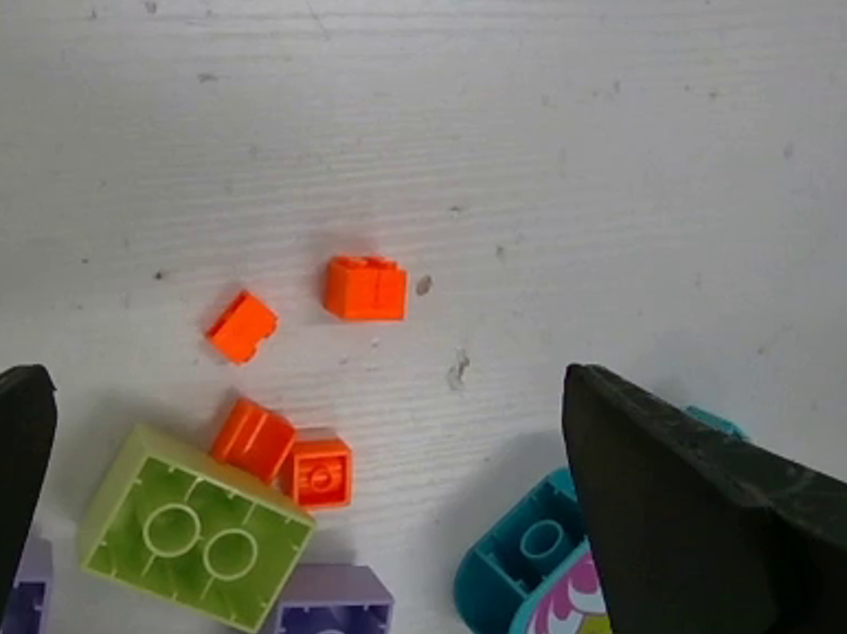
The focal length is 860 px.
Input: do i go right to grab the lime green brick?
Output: No
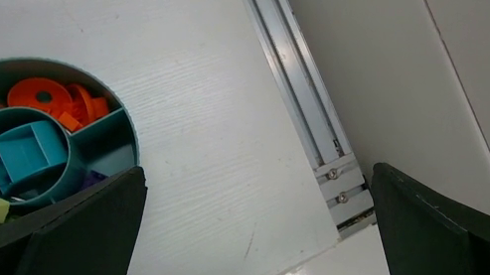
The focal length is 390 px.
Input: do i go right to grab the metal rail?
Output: Yes
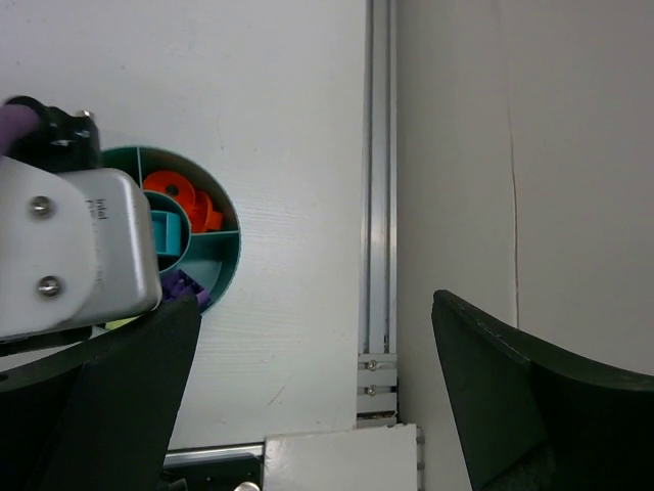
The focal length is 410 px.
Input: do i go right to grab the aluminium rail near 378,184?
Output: Yes
